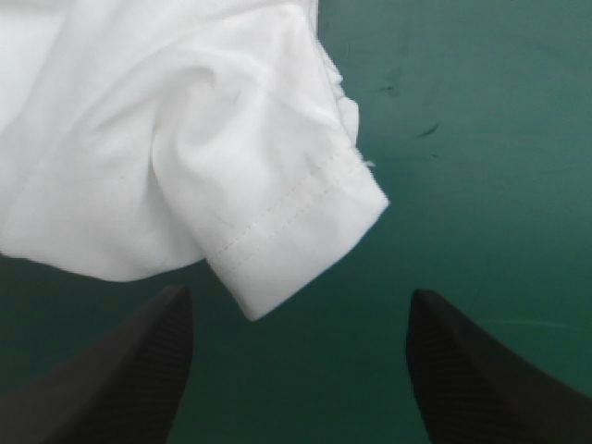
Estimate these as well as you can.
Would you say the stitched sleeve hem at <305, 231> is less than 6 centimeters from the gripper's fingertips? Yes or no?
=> Yes
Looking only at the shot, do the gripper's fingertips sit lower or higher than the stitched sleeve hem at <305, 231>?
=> Lower
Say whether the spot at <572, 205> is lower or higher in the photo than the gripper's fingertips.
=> Higher
